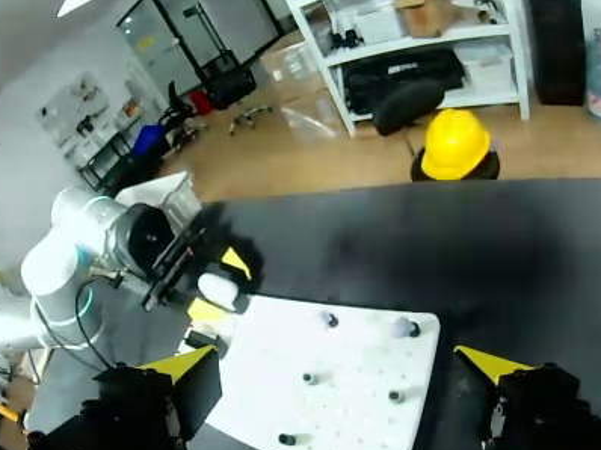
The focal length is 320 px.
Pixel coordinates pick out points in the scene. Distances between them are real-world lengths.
Please compute the straight-line distance between pixel 417,55 and pixel 157,80. They're about 4.37 m apart.
What depth does the camera see pixel 178,35 at? It's roughly 3.89 m from the lens.
what depth is pixel 157,80 at 4.52 m or so.
How far off is pixel 417,55 from whoever took this picture? About 1.72 m from the camera.
farther from camera: pixel 299,322 than pixel 221,46? (yes/no) no
Quick one: depth of pixel 200,301? Its depth is about 0.39 m.
What is the depth value of pixel 403,156? Around 1.73 m.
I need the actual distance from pixel 200,301 to pixel 221,46, not the on-screen one. That's roughly 4.43 m.
